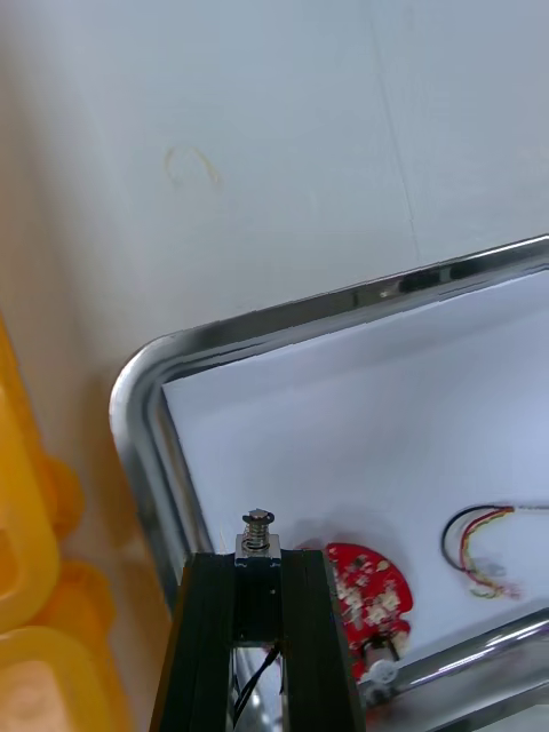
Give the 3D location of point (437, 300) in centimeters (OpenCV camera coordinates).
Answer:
(10.1, -3.2, 26.0)

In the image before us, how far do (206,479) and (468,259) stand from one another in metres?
0.182

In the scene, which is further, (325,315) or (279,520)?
(279,520)

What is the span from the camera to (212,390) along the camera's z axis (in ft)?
0.803

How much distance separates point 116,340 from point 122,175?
8.6cm

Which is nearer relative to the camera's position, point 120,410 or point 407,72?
point 120,410

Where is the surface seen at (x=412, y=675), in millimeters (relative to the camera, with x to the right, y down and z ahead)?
(90, 194, 269)

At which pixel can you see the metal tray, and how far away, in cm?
[144,389], 21.9 cm

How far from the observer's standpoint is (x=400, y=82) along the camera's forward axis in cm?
25.1

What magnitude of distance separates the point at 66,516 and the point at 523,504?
26.7 centimetres

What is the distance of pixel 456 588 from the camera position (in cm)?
27.5

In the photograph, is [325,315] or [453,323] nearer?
[325,315]

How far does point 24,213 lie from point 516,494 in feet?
1.064

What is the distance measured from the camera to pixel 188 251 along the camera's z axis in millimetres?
240

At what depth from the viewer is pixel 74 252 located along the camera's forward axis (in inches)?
9.11

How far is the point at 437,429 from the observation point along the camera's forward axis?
26.6 centimetres

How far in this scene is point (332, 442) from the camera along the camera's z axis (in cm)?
25.7

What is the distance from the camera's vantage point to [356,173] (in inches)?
9.87
